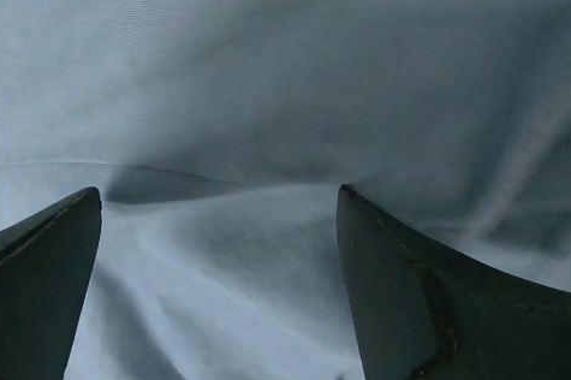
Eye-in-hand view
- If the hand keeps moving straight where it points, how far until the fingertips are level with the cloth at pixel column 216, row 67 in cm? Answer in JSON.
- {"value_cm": 2.8}
